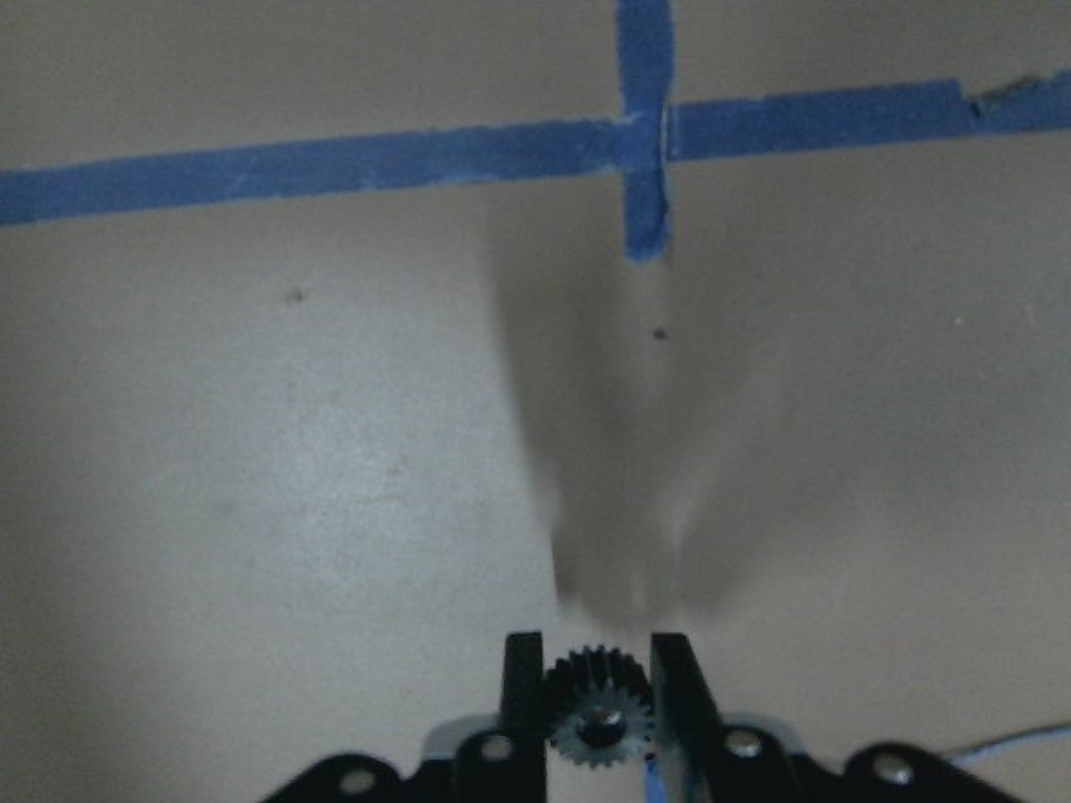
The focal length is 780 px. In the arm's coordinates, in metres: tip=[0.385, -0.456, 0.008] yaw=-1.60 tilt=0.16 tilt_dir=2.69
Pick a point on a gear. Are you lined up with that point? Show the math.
Gear: at (596, 686)
Spot straight below the gripper: (596, 681)
Offset right in the image ≈ 0.001 m
Offset up in the image ≈ 0.008 m
Image right, in the arm's axes = (cos(yaw), sin(yaw)) = (cos(-1.60), sin(-1.60)) = (-0.029, -1.000)
Image up, in the arm's axes = (-sin(yaw), cos(yaw)) = (1.000, -0.029)
Move = offset right * image right + offset up * image up = 0.001 * (-0.029, -1.000) + 0.008 * (1.000, -0.029) = (0.008, -0.001) m
New position = tip + move = (0.385, -0.456) + (0.008, -0.001) = (0.393, -0.457) m
Length of the move = sqrt(0.008^2 + (-0.001)^2) = 0.008 m
Lined up (within 0.02 m)? 0.008 < 0.02, so yes
